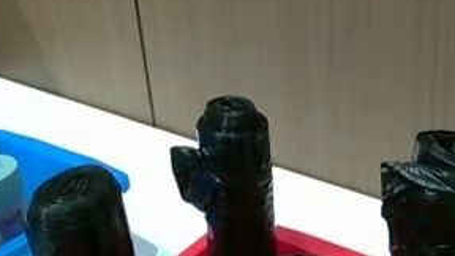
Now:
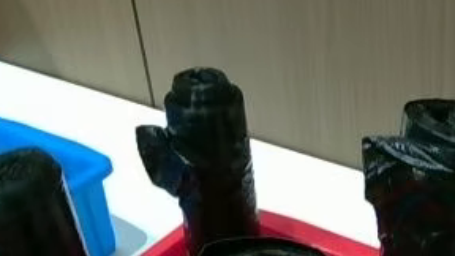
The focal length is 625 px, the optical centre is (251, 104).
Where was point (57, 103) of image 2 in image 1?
[59, 120]
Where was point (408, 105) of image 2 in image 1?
[419, 134]
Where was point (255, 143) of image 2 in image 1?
hidden
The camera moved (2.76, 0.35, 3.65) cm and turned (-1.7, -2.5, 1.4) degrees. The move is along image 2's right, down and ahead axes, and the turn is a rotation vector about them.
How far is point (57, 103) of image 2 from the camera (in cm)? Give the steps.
Same point in image 1: (59, 120)
Lens distortion: small
With the camera's turn undone = (59, 120) rotated by (1.7, 2.5, -1.4) degrees = (89, 106)
Shift in x = 89 - 57 = 32 px
Pixels from centre = 89 - 251 = -162 px
Depth = (focal length * move right - pixels from centre * move ahead) / shift = (625 * 2.76 - (-162) * 3.65) / 32 = (1725 - (-591.3)) / 32 = 2316.3 / 32 = 72.4 cm
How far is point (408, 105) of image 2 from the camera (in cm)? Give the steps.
Same point in image 1: (419, 134)
Lens distortion: small
With the camera's turn undone = (419, 134) rotated by (1.7, 2.5, -1.4) degrees = (449, 111)
Shift in x = 449 - 408 = 41 px
Pixels from centre = 449 - 251 = 198 px
Depth = (focal length * move right - pixels from centre * move ahead) / shift = (625 * 2.76 - 198 * 3.65) / 41 = (1725 - 722.7) / 41 = 1002.3 / 41 = 24.4 cm
